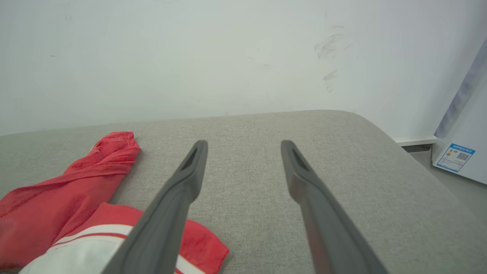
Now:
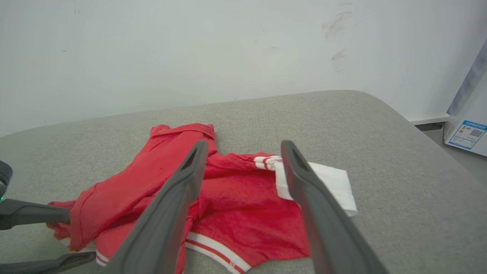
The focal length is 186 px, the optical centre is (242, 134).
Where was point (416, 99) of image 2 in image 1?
[404, 121]
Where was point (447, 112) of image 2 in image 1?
[434, 134]
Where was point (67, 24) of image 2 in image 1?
[57, 29]
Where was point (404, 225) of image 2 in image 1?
[397, 261]
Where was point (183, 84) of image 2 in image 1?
[174, 96]
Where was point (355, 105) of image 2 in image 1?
[346, 127]
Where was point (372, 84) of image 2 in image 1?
[362, 104]
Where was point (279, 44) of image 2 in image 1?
[272, 62]
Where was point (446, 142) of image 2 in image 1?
[434, 164]
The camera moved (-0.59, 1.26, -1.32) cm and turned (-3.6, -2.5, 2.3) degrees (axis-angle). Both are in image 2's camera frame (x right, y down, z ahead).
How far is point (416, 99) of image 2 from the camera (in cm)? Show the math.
In image 1: (404, 121)
Lens distortion: too large to triangulate
Estimated depth ≈ 68.0 cm
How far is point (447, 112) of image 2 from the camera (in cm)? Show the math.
In image 1: (434, 134)
Lens distortion: too large to triangulate
Estimated depth ≈ 70.7 cm
